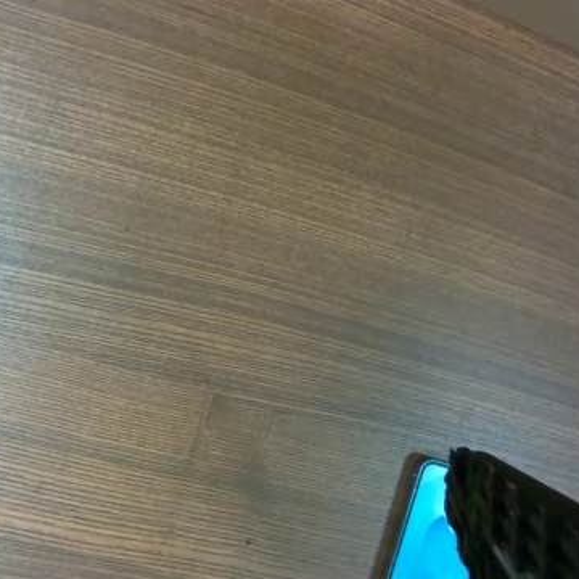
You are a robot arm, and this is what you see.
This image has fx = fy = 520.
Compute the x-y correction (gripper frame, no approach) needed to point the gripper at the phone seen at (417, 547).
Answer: It's 0.124 m right and 0.206 m down.
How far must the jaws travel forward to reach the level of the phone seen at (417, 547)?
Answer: Around 0.144 m to go.
